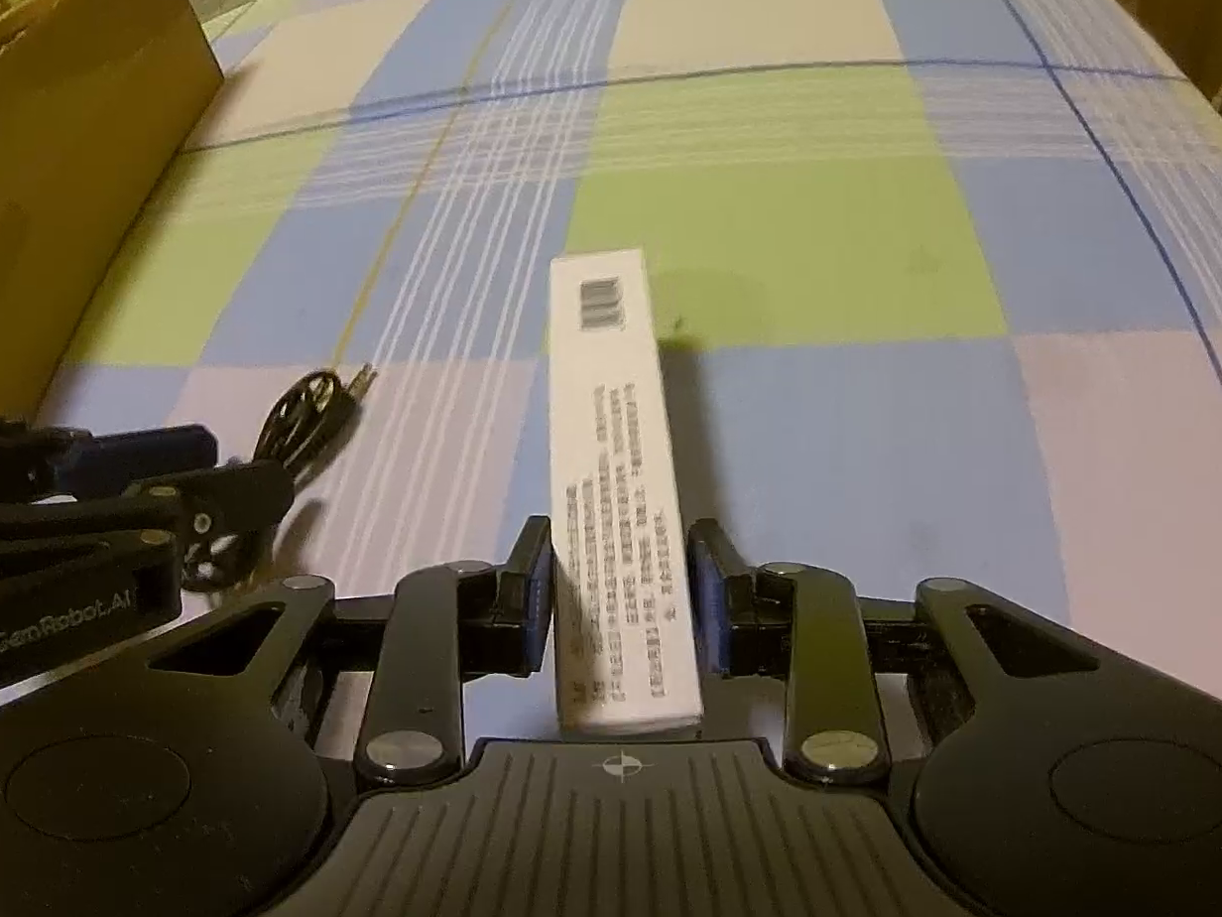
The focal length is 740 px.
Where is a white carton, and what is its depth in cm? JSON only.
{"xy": [625, 623], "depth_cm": 11.6}
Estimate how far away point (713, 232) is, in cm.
26.1
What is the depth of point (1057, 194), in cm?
24.6
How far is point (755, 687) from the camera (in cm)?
14.3
